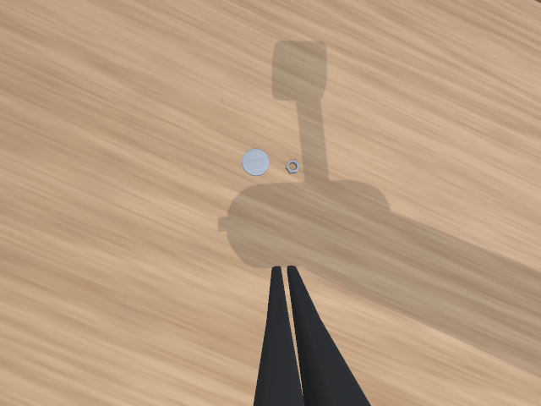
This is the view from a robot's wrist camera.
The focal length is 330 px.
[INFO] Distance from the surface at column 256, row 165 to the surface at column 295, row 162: 1.2 inches
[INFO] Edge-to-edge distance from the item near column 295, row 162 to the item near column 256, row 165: 0.5 inches
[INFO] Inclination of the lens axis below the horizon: 80°
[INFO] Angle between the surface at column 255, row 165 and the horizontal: 0°
